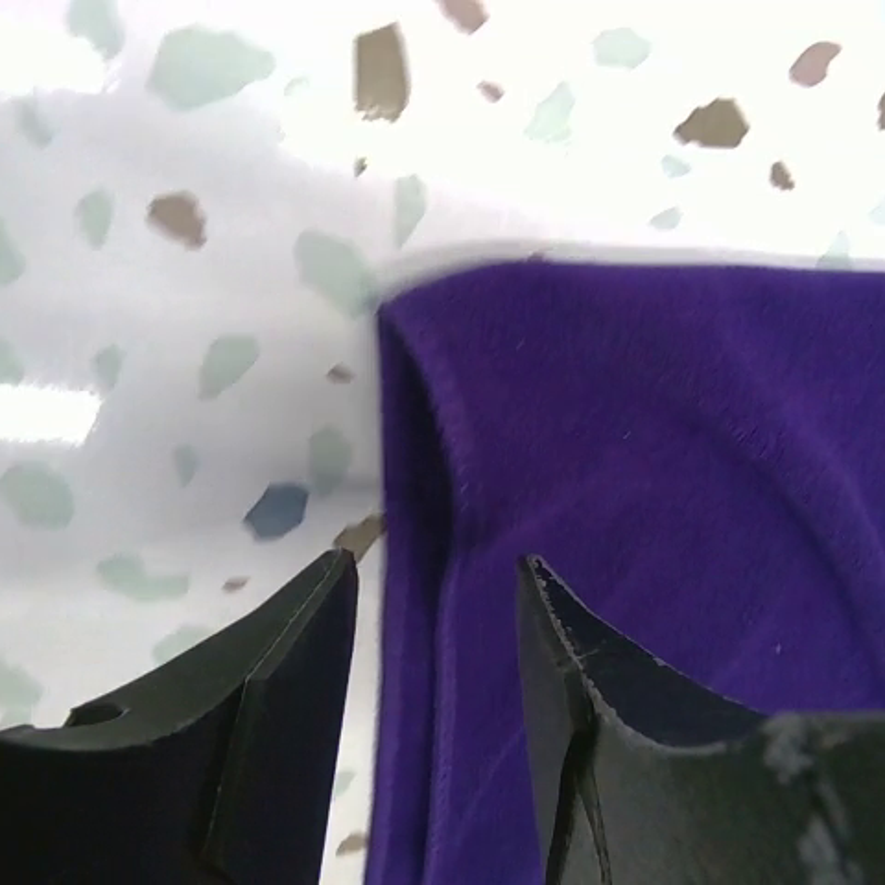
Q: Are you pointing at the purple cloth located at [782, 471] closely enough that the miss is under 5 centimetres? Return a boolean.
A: false
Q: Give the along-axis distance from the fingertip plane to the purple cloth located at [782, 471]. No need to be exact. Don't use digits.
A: five centimetres
